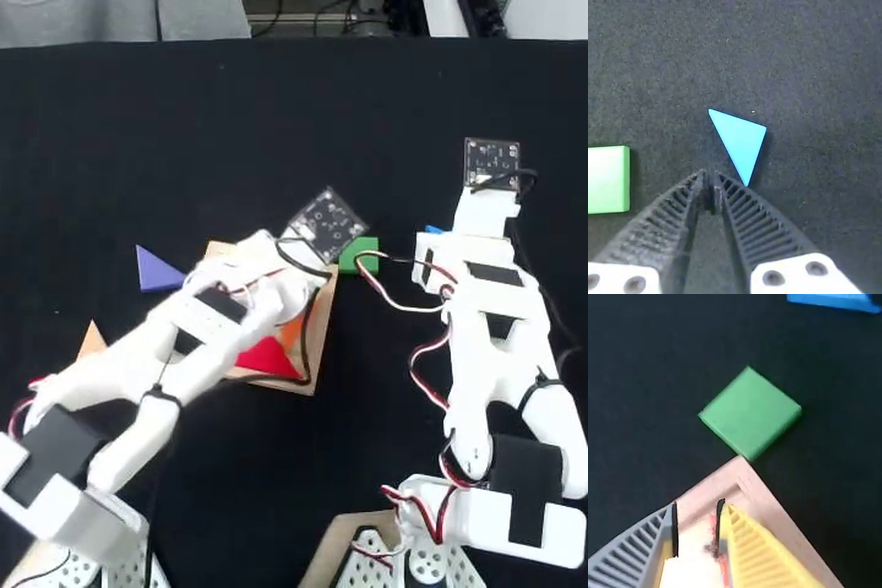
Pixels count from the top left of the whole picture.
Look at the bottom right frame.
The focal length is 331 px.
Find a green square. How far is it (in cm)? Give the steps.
Pixel: (750, 413)
Opposite edges: (723, 440), (776, 387)
Apparent span = √((776 - 723)² + (440 - 387)²) = 75 px
Physical span ≈ 3.6 cm
Distance from the camera = focal length × physical span / apparent span = 331 × 3.6 / 75 = 15.9 cm
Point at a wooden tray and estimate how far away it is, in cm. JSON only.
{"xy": [764, 499], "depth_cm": 14.8}
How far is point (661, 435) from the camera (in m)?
0.17
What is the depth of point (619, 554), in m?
0.10
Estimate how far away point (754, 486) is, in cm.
15.0
